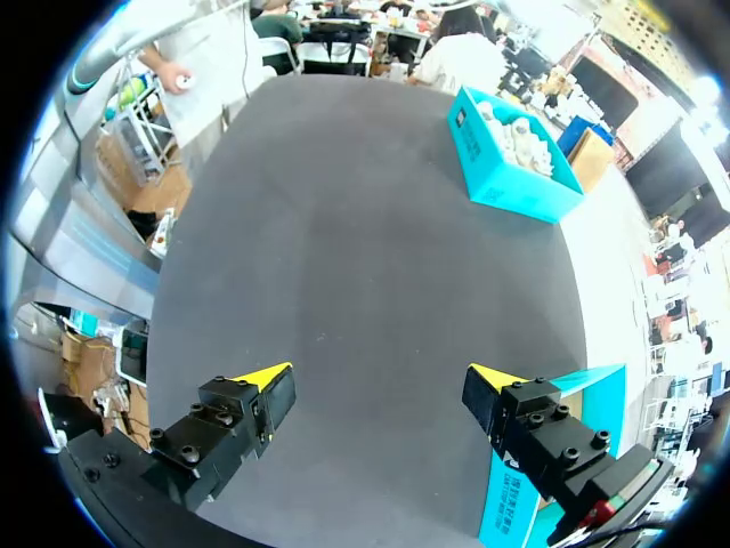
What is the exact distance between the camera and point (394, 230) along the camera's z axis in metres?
0.436

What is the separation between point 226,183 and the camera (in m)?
0.411

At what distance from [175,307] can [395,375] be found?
40.6 cm

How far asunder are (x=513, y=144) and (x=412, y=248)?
0.490m

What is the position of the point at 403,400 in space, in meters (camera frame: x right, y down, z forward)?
(0.034, 0.185, 0.339)

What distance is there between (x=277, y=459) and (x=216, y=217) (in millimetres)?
449

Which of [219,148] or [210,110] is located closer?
[219,148]

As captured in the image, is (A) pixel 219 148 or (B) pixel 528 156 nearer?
(A) pixel 219 148

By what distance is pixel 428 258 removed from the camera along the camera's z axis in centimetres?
42.8

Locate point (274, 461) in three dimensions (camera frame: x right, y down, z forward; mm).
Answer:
(-166, 281, 267)

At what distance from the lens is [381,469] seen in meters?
0.293

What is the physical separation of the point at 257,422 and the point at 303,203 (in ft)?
1.375

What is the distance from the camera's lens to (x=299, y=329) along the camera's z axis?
1.143 ft

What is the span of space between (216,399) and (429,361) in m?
0.345

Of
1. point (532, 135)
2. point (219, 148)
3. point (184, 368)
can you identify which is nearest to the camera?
point (184, 368)

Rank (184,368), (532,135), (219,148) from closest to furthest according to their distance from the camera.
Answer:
(184,368) < (219,148) < (532,135)

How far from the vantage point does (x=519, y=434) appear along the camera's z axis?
0.191ft

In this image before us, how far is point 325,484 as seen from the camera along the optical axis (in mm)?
268

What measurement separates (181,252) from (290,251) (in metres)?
0.235

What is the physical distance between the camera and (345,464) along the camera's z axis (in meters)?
0.288

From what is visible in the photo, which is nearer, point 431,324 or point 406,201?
point 431,324

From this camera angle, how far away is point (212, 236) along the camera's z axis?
0.368 m

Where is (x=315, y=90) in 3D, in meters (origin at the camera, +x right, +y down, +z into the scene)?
(-0.213, -0.616, 0.578)
